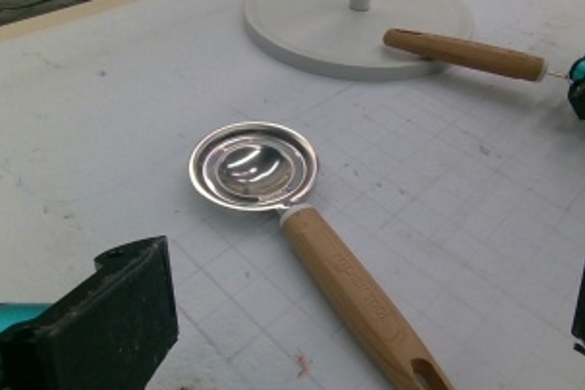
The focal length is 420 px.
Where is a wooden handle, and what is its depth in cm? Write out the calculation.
Position in the image: (369, 313)
Endpoints: (355, 334), (393, 305)
Apparent size = sqrt((393 - 355)^2 + (334 - 305)^2) = 48 px
True size ≈ 2.1 cm
Distance = focal length * true size / apparent size = 420 * 2.1 / 48 = 18.4 cm
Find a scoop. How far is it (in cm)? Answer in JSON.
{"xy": [253, 161], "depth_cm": 24.3}
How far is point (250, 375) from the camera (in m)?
0.18
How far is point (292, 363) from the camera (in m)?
0.18
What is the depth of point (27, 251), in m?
0.21
